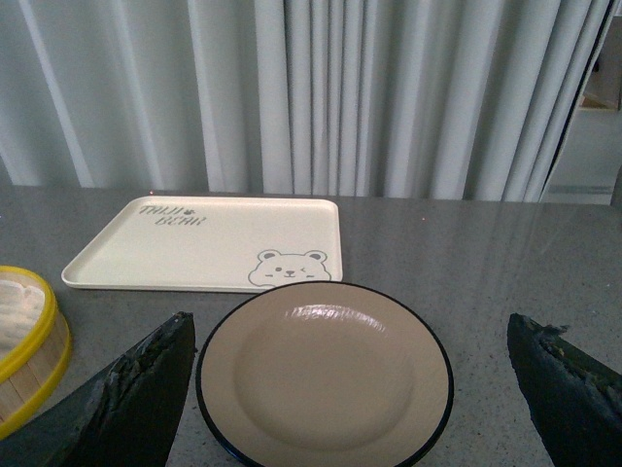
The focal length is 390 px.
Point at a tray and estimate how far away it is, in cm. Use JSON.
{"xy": [210, 243], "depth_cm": 60.3}
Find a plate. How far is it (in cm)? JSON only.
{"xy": [321, 374], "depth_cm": 36.9}
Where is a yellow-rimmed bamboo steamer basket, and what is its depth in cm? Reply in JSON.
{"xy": [35, 338], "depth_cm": 34.4}
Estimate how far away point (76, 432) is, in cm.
6.0
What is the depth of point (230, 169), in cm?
74.6
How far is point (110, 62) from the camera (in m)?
0.674
